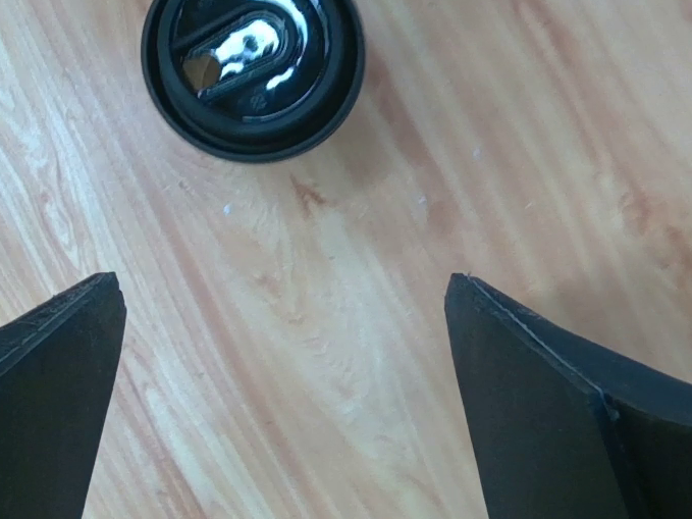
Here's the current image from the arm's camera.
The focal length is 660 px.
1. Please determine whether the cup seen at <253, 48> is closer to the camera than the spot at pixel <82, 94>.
Yep
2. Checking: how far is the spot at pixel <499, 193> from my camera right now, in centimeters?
37.1
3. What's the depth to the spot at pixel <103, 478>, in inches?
14.3
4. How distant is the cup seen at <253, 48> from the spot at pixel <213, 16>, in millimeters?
19
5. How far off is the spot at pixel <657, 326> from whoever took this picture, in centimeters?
38.6
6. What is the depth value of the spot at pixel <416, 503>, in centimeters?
38.1
